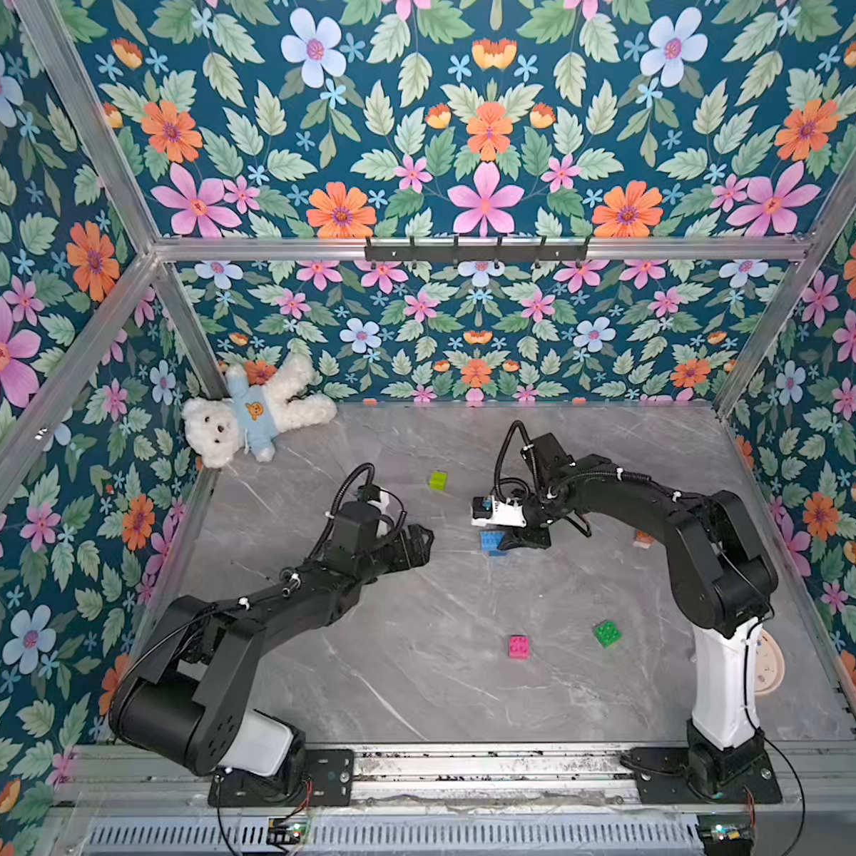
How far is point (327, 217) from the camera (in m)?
0.916
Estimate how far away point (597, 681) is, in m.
0.842
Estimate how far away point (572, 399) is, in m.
1.252
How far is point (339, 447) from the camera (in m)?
1.150
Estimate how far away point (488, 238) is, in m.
0.947
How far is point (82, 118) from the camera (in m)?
0.777
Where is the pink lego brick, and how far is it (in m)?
(518, 644), 0.859 m
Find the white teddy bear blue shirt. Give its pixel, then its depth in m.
(252, 415), 1.097 m
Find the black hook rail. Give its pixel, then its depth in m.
(379, 250), 0.930 m
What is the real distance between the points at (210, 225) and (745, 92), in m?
0.888
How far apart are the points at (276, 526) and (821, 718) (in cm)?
97.3
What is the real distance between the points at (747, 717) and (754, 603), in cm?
17.8
